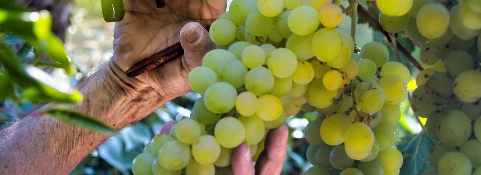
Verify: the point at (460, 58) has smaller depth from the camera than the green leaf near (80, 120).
No
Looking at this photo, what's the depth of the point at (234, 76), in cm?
Around 45 cm
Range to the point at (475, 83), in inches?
Around 17 in
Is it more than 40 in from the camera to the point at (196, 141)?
No
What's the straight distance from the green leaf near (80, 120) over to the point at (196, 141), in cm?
Around 9 cm
